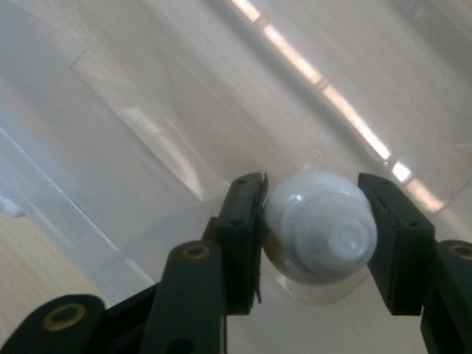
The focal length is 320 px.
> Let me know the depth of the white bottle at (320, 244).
Approximately 2.8 in
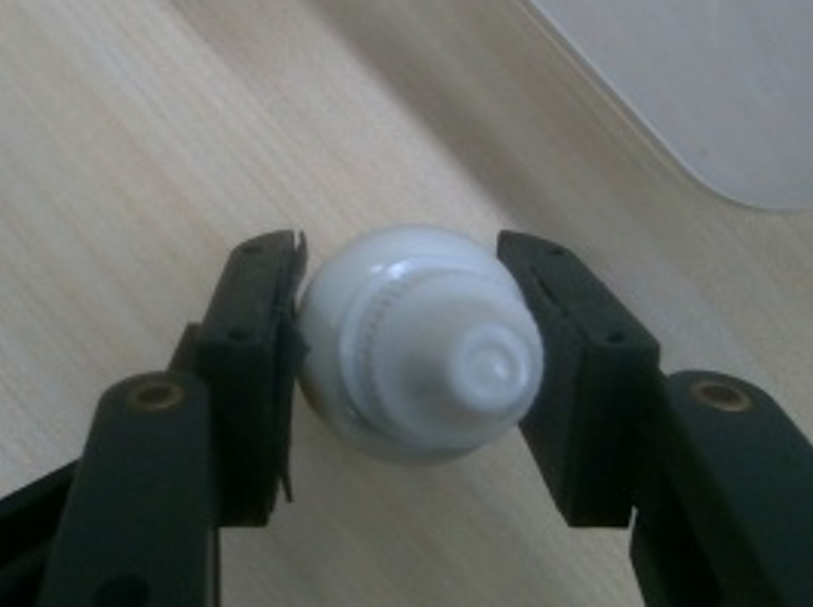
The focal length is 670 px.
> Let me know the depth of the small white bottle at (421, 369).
Approximately 2.7 in
